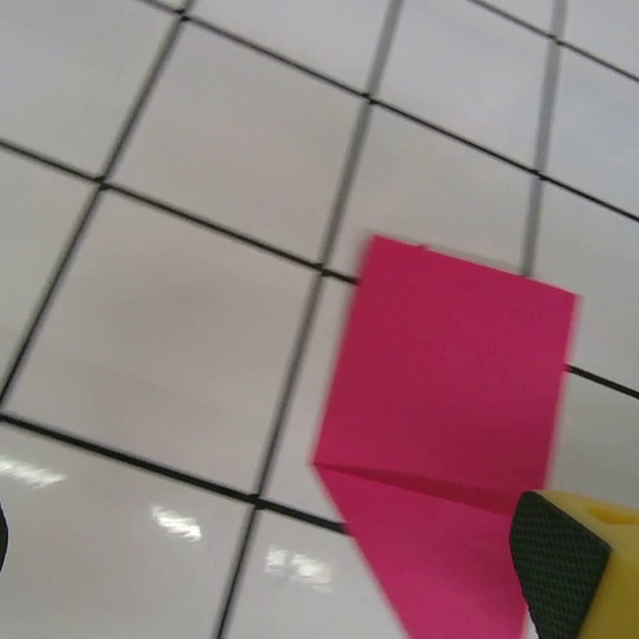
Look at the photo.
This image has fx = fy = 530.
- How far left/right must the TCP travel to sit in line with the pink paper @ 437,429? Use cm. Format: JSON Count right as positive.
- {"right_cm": 7.6}
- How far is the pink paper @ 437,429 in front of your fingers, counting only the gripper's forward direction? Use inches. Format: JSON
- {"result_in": 4.3}
